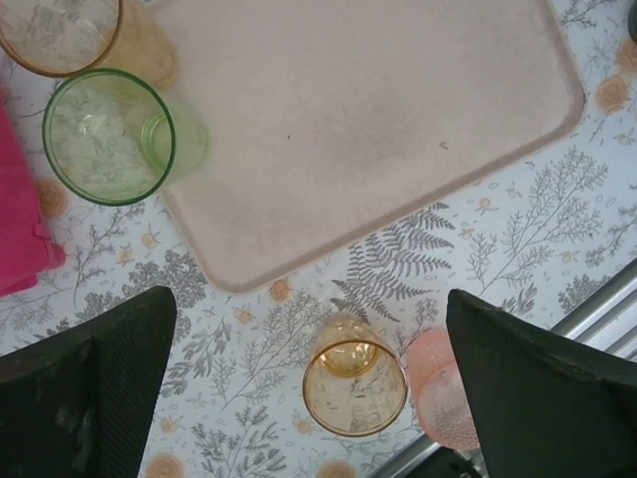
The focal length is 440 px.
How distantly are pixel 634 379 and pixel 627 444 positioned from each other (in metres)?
0.01

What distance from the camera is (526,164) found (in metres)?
0.41

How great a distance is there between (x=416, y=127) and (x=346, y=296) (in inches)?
6.75

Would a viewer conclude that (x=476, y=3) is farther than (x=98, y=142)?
Yes

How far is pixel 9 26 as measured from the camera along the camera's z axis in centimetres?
26.3

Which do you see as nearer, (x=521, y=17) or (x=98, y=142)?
(x=98, y=142)

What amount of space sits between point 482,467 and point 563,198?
0.28 metres

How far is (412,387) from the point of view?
358 mm

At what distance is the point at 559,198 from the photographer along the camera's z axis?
417mm

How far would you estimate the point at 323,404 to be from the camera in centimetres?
37.8

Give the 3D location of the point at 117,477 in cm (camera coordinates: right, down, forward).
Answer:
(-4.8, 5.8, 10.3)

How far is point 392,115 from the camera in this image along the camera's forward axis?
40.2 cm

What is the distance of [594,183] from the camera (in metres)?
0.41

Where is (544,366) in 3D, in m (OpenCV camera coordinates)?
(0.044, 0.025, 0.087)

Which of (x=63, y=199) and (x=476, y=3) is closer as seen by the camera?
(x=476, y=3)

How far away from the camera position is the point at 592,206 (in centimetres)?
41.9

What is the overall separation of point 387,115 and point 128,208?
25.9cm

